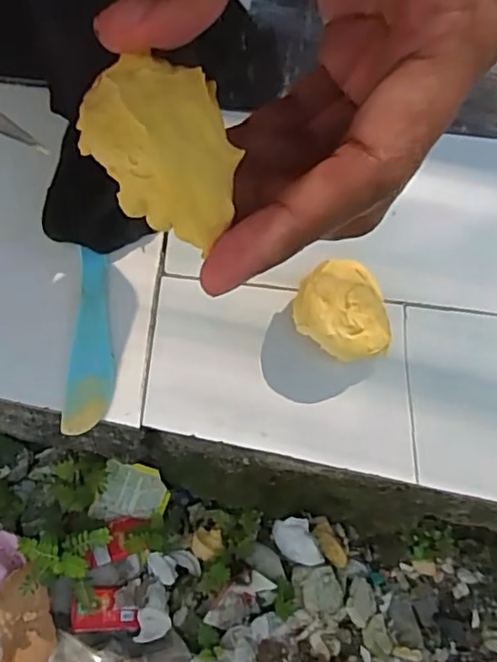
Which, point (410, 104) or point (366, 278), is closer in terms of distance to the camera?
point (410, 104)

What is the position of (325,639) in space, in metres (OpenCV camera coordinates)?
(0.063, 0.256, 0.515)

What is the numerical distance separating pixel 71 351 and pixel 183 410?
83mm

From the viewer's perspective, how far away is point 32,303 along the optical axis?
1.326 feet

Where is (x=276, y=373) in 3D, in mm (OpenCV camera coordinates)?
(17, 28, 414)

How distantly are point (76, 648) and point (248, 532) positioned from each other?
16.7 cm

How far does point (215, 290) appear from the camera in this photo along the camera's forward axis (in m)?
0.15

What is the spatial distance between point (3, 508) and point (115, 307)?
20.6 centimetres

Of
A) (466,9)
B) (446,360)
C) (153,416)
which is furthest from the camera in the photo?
(446,360)

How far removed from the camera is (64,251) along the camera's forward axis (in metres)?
0.42

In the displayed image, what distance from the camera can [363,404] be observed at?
0.41 m

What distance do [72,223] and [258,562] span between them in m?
0.31

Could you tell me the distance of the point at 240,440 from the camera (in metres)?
0.40

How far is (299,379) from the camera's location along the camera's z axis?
1.359 ft

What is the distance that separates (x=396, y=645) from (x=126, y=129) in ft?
1.71

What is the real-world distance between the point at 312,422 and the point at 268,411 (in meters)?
0.03

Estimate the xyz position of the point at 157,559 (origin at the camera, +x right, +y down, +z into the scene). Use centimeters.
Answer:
(-7.5, 19.0, 50.1)

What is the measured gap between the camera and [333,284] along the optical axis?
0.41 meters

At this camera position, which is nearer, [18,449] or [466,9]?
[466,9]

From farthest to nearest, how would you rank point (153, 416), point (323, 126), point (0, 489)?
point (0, 489) > point (153, 416) > point (323, 126)

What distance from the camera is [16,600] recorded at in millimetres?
451

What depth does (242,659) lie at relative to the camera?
18.83 inches

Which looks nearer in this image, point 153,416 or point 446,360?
point 153,416
